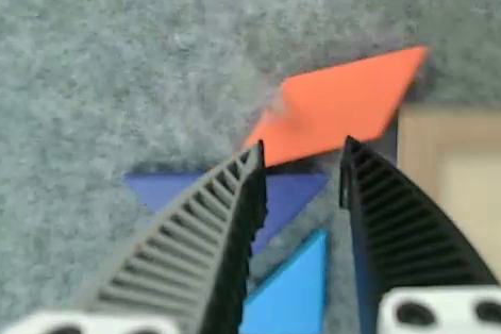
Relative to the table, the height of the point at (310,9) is 0.0 centimetres.
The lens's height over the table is 16.1 centimetres.
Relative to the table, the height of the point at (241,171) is 4.7 centimetres.
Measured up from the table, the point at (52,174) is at 0.0 centimetres.
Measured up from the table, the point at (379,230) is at 6.4 centimetres.
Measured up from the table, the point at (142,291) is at 7.6 centimetres.
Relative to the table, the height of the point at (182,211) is 6.0 centimetres.
